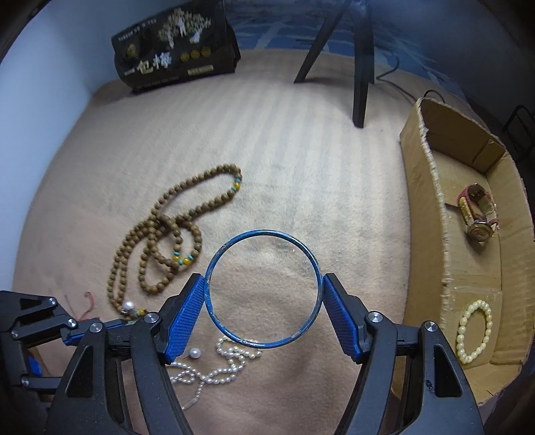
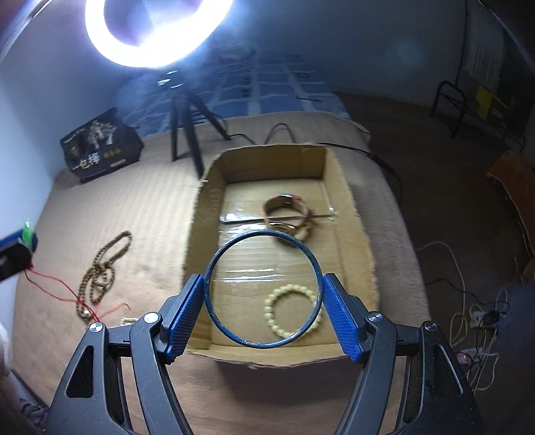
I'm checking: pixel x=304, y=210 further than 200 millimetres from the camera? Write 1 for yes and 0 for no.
1
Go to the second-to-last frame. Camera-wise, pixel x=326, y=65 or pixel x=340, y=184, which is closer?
Pixel x=340, y=184.
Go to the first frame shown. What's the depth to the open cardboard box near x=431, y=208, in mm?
103 millimetres.
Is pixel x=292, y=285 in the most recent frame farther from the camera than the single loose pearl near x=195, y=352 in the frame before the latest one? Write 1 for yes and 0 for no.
1
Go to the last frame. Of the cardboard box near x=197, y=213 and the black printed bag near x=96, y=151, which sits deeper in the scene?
The black printed bag.
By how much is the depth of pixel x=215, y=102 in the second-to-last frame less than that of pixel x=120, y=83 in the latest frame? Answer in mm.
468 millimetres.
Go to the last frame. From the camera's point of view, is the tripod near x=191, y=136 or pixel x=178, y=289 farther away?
The tripod near x=191, y=136.
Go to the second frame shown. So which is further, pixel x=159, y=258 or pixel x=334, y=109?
Pixel x=334, y=109.
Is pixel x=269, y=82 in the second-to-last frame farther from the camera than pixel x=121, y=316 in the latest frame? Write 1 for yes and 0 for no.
1
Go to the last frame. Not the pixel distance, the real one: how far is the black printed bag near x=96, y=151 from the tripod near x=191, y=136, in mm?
308 millimetres.
